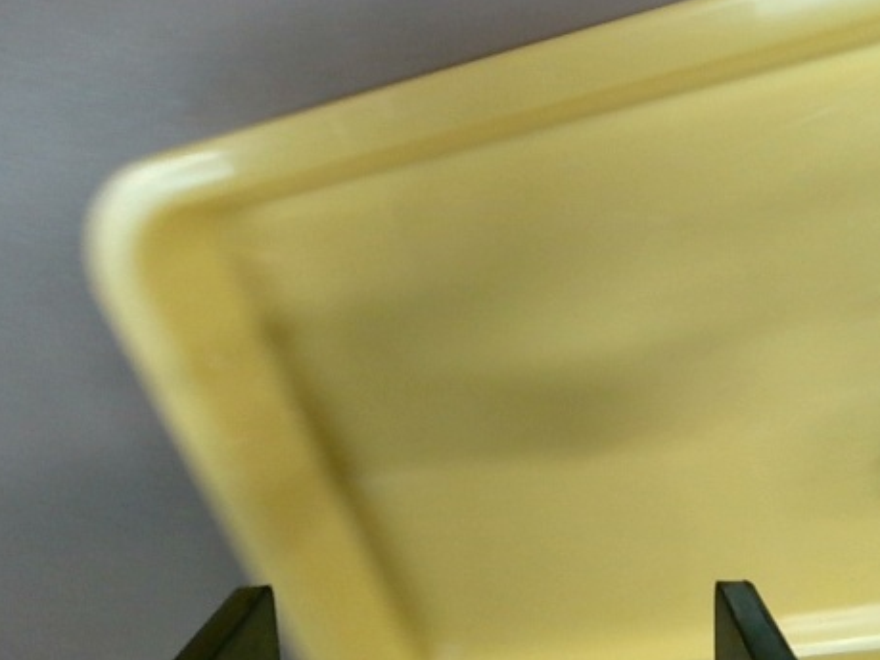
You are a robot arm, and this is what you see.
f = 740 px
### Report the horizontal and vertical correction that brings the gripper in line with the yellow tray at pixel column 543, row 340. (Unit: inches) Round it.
Right by 0 inches / up by 2 inches

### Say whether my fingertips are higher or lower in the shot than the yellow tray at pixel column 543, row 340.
Lower

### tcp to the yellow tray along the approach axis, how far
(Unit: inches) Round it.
3 inches

